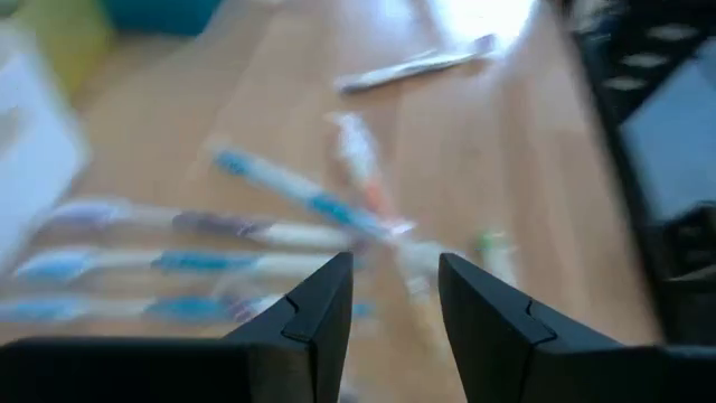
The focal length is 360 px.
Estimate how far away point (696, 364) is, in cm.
3.5
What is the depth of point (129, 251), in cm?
21.2
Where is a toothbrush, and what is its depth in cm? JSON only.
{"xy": [91, 213], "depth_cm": 21.6}
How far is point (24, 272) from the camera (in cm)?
19.1
